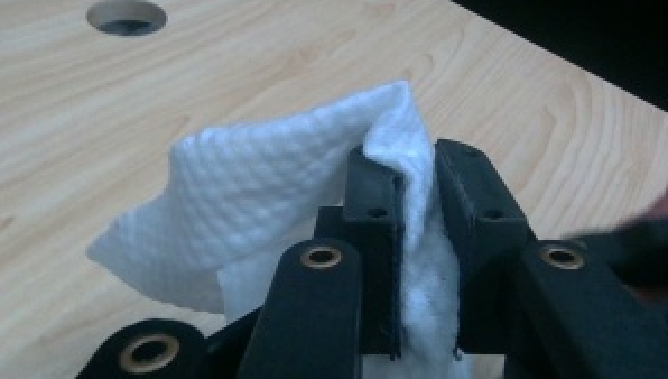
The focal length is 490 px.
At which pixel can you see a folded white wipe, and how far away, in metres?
(274, 176), 0.110 metres

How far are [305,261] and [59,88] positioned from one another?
0.865ft

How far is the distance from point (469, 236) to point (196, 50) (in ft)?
0.948

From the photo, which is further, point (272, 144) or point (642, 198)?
point (642, 198)

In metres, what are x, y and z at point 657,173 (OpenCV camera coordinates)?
(0.225, -0.011, 0.322)

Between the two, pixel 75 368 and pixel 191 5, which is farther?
pixel 191 5

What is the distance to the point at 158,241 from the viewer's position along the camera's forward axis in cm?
12.2

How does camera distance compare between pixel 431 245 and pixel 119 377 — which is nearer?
pixel 119 377

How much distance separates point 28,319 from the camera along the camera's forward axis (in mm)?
192

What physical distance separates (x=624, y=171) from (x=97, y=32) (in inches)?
14.15

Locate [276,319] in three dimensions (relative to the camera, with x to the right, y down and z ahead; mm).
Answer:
(-7, 15, 58)

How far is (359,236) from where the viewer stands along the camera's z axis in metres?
0.076

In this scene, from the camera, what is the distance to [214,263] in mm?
120

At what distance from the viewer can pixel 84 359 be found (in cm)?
18.6

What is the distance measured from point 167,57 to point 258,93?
64 mm

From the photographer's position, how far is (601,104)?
1.214ft

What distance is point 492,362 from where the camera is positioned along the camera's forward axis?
20.9 centimetres

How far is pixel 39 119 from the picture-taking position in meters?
0.259
